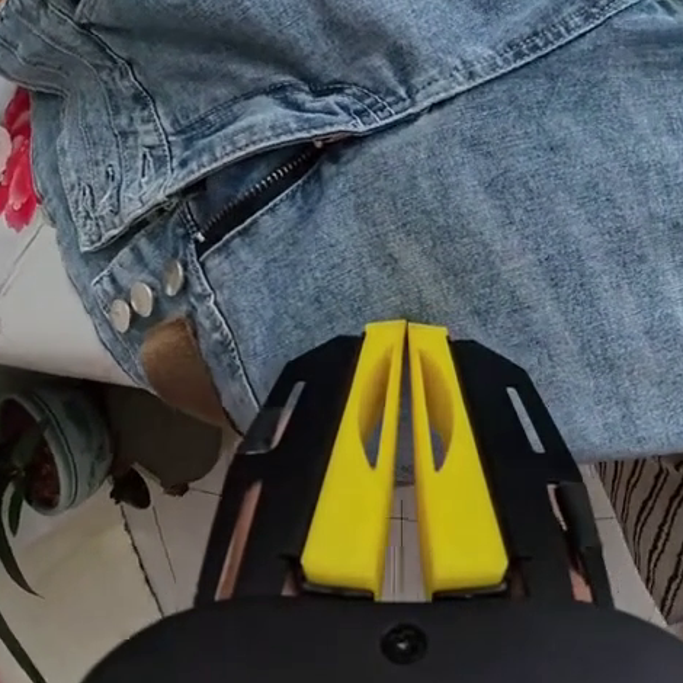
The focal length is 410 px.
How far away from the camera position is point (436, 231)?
0.168m

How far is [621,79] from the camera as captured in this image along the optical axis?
0.454ft

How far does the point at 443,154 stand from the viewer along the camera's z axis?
0.162m

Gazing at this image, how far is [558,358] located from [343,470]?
0.423 ft

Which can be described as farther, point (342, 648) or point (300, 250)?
point (300, 250)

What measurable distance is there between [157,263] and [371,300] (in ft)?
0.418

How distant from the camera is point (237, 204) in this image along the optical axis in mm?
193

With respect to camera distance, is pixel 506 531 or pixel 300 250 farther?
pixel 300 250

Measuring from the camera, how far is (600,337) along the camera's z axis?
157 millimetres

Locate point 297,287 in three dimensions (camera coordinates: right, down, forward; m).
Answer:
(-0.022, -0.026, 0.195)

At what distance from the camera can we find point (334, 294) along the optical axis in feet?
0.621

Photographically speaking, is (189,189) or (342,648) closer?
(342,648)

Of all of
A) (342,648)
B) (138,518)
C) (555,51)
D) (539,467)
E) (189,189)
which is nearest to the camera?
(342,648)

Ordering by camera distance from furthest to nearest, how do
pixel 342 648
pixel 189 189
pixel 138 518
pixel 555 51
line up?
pixel 138 518 > pixel 189 189 > pixel 555 51 > pixel 342 648

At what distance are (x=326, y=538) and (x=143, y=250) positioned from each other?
0.210m

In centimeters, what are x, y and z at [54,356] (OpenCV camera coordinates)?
(-23.6, 1.4, 29.5)

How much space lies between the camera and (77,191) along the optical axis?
0.230 meters

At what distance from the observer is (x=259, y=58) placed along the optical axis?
6.66 inches

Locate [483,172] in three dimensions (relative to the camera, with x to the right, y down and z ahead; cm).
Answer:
(5.9, -7.3, 15.9)

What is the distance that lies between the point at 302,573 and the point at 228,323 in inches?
6.52

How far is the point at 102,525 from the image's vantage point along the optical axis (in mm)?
1532

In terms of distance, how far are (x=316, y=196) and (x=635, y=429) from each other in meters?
0.188
